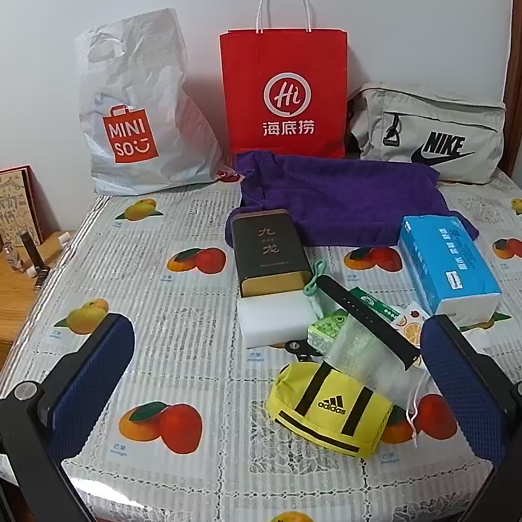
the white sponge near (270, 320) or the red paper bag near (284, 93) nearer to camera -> The white sponge is nearer.
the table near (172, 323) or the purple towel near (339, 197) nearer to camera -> The table is nearer.
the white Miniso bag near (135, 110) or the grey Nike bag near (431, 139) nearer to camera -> The white Miniso bag is nearer.
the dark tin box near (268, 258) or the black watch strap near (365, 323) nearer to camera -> The black watch strap is nearer.
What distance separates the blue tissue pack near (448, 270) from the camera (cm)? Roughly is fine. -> Around 36 cm.
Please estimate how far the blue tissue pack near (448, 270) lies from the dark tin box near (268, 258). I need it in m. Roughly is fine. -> 0.21 m or so.
